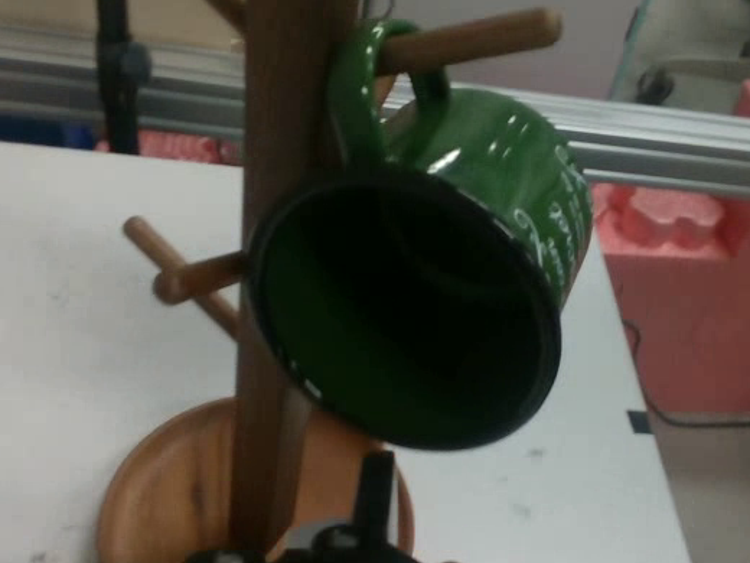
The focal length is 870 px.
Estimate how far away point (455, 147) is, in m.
0.23
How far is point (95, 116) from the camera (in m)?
0.80
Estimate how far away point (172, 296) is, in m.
0.23
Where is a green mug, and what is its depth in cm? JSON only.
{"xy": [411, 276], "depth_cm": 31.9}
